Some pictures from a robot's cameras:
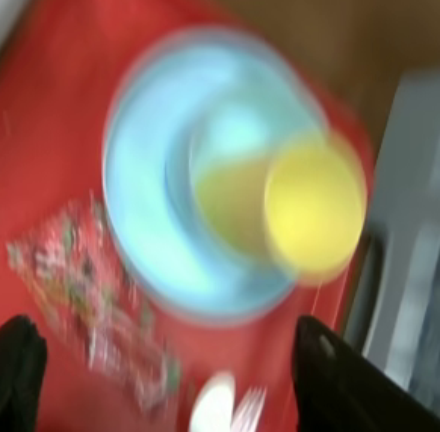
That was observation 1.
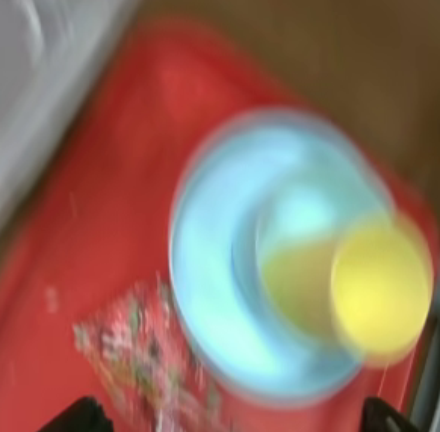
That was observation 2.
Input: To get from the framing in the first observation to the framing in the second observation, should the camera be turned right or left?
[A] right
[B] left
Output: B
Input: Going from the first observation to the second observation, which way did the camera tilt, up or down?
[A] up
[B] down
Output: A
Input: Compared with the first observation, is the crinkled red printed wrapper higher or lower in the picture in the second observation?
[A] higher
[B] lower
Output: B
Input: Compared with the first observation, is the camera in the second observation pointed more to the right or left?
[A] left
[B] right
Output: A
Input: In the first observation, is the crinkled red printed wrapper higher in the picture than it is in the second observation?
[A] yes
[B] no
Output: A
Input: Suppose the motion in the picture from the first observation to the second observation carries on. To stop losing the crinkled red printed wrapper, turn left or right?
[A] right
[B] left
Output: A
